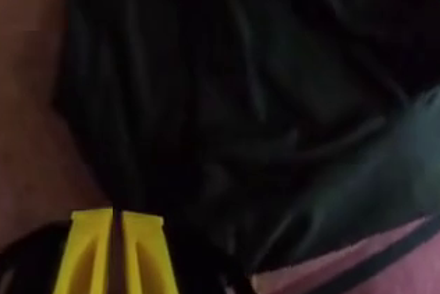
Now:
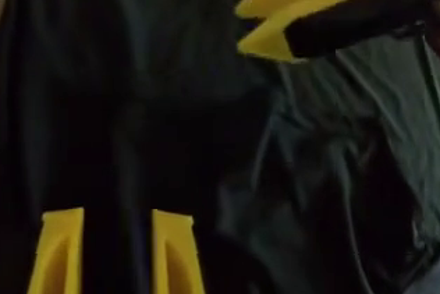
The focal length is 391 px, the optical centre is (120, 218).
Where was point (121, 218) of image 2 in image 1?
out of view
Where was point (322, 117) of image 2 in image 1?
out of view
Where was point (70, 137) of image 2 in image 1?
out of view
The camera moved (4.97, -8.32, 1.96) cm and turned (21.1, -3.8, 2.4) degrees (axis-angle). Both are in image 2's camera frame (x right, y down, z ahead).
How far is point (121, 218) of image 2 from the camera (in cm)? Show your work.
Match in image 1: out of view, so can't triangulate
Depth ≈ 20.1 cm
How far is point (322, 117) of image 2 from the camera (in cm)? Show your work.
Match in image 1: out of view, so can't triangulate
Depth ≈ 24.2 cm
